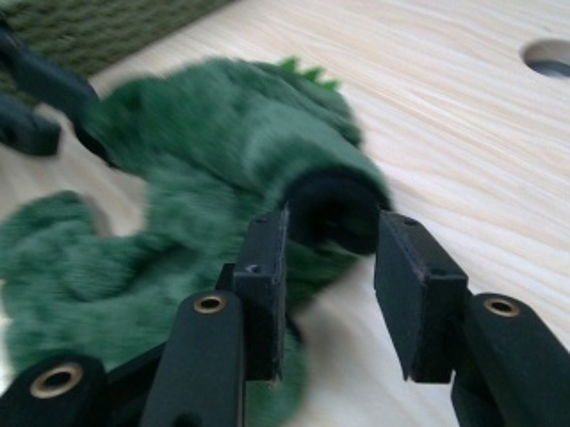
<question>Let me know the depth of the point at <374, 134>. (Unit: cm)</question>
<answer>25.6 cm</answer>
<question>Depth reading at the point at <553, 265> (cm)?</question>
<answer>18.7 cm</answer>
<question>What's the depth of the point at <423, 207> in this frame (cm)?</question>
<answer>21.8 cm</answer>
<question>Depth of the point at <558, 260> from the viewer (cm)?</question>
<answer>18.9 cm</answer>
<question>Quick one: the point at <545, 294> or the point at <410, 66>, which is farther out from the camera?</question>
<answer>the point at <410, 66></answer>
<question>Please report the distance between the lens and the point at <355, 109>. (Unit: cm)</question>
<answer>27.2 cm</answer>
